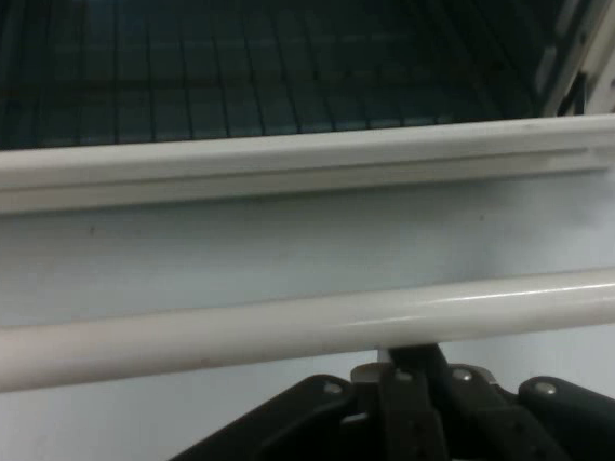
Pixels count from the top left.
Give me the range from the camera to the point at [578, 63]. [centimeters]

about 38.4 centimeters

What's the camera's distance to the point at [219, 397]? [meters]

about 0.352 meters

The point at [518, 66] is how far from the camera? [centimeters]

about 45.7 centimeters

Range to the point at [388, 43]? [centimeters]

about 56.6 centimeters

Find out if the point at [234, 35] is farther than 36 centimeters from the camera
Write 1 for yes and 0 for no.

1

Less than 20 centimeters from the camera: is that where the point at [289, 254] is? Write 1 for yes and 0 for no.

0

